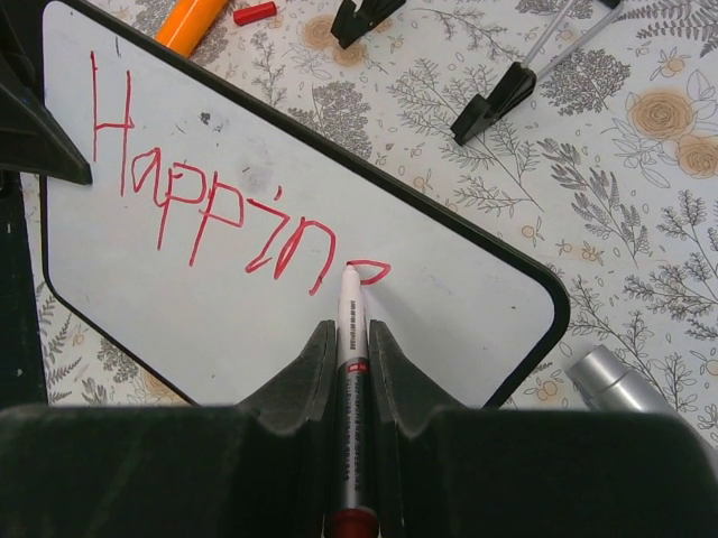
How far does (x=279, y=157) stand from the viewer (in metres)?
0.199

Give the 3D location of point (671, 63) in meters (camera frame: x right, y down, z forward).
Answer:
(0.229, -0.155, 0.319)

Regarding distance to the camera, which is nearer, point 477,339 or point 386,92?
point 477,339

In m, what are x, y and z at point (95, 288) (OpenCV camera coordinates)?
(-0.179, 0.010, 0.297)

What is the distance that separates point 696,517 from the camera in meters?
0.029

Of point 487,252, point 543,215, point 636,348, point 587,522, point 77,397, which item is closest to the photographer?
point 587,522

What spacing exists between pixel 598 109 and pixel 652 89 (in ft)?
0.129

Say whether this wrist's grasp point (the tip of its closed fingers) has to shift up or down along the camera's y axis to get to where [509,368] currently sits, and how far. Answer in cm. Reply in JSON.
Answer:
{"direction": "down", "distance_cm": 2.1}

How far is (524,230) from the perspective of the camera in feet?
1.011

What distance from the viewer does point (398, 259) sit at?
0.626ft

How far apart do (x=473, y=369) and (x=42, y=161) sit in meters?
0.267

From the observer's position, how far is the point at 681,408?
256 millimetres

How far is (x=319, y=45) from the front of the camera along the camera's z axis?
401mm

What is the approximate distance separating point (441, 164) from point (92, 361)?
0.323m

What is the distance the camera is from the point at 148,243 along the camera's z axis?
0.257 m

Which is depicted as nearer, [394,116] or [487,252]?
[487,252]

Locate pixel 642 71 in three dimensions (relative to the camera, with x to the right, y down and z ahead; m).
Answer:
(0.210, -0.151, 0.323)

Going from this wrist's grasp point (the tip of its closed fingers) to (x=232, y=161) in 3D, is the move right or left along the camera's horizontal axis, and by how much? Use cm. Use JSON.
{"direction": "left", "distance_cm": 5.9}

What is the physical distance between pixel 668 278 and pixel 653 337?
4.0 centimetres

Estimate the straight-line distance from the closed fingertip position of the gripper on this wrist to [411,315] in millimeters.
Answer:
54

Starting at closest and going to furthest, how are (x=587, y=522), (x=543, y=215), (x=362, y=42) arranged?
(x=587, y=522), (x=543, y=215), (x=362, y=42)

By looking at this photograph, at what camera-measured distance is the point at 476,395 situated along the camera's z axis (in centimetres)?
19.8

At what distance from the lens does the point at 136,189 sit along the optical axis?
0.805 ft

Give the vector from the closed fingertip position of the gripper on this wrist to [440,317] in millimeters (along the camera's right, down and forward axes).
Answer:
(37, 0, 43)

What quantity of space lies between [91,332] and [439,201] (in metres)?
0.306

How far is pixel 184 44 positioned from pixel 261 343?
33.1 cm

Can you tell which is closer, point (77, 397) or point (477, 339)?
point (477, 339)
